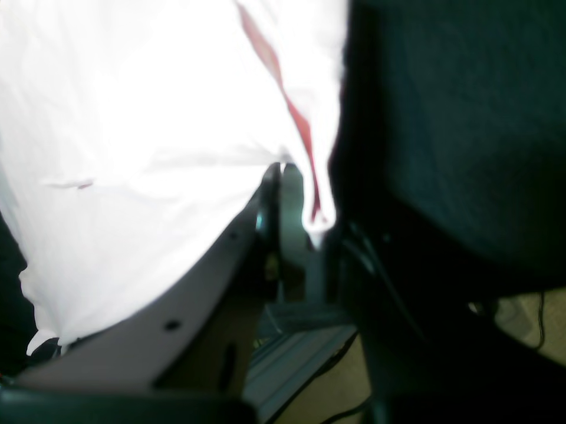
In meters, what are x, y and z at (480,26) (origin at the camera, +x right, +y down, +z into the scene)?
(0.052, -0.049, 0.081)

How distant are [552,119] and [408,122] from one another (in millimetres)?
37

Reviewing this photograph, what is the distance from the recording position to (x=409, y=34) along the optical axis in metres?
0.093

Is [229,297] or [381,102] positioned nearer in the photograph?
[229,297]

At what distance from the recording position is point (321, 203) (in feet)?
0.301

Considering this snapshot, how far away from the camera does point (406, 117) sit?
9.9cm

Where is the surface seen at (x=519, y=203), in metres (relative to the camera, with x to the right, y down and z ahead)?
(0.066, -0.002, 0.085)

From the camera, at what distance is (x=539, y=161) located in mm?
80

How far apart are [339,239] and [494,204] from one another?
47 mm

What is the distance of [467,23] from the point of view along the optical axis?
8.3 cm

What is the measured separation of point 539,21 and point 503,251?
0.200 ft

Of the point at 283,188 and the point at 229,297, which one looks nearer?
the point at 229,297

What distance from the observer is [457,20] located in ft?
0.275

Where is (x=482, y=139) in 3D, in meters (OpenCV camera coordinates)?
(0.057, -0.020, 0.087)

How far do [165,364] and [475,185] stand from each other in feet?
0.298

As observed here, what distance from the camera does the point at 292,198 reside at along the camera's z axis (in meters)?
0.094

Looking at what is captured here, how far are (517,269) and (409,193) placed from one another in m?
0.038

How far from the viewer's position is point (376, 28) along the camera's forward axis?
9.8 centimetres

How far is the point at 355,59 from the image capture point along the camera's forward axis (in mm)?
97

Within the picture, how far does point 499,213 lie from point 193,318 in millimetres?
86
